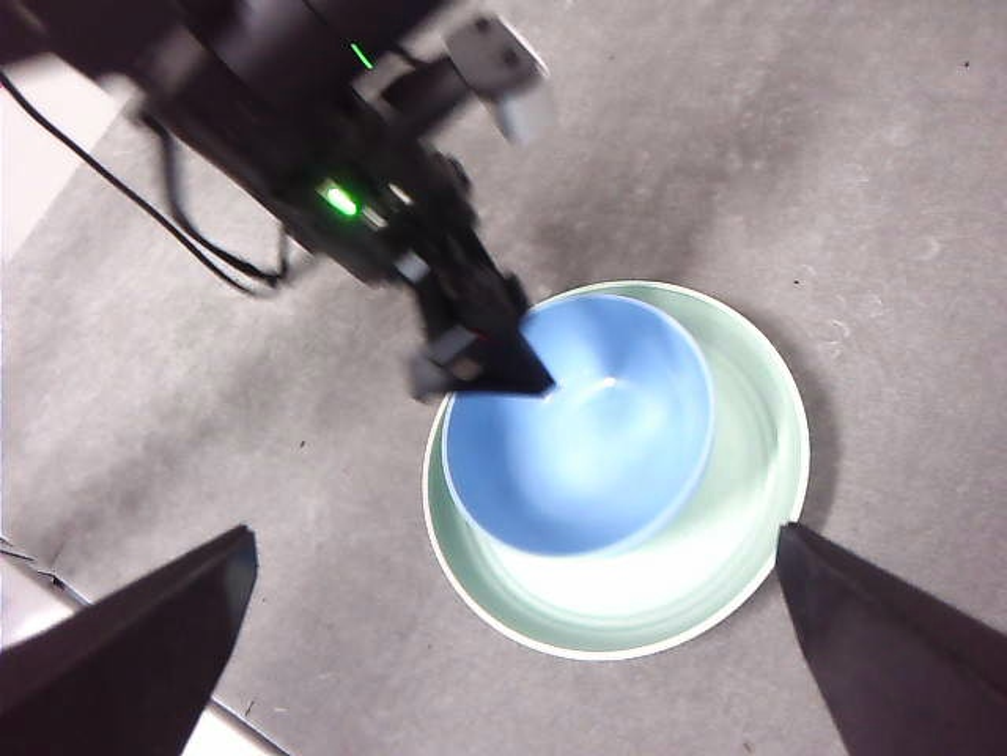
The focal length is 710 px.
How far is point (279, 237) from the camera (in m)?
0.572
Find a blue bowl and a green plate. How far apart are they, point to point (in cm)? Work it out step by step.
Blue bowl: pixel (582, 433), depth ≈ 38.9 cm
Green plate: pixel (741, 504), depth ≈ 34.1 cm
Gap in the image plane ≈ 7.7 cm
Depth gap = 38.9 - 34.1 = 4.8 cm
Distance = √(gap in the image plane² + depth gap²) = √(7.7² + 4.8²) = 9.1 cm
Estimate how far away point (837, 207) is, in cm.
39.6
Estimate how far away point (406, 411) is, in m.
0.447
